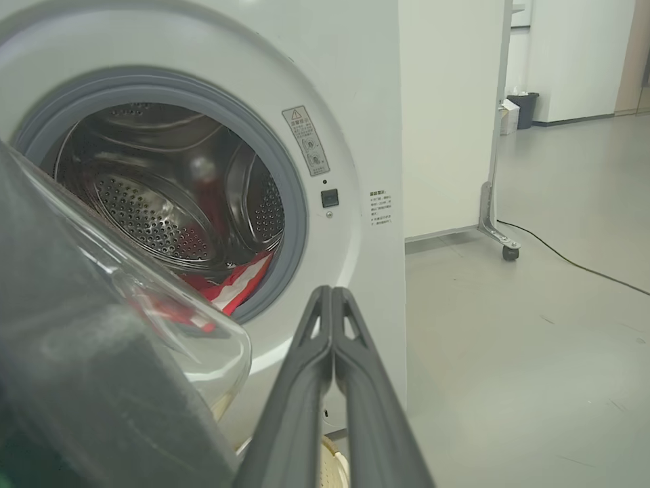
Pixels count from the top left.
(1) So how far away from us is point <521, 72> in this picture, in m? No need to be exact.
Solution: The distance between the lens and point <521, 72> is 2.38 m.
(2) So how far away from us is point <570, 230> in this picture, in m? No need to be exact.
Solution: The distance between the lens and point <570, 230> is 1.08 m.
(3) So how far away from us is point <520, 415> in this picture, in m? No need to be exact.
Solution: The distance between the lens and point <520, 415> is 0.56 m.
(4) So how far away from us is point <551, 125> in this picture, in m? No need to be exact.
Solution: The distance between the lens and point <551, 125> is 2.39 m.
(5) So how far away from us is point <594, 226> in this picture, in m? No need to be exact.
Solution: The distance between the lens and point <594, 226> is 1.09 m.
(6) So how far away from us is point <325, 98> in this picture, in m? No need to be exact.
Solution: The distance between the lens and point <325, 98> is 0.30 m.
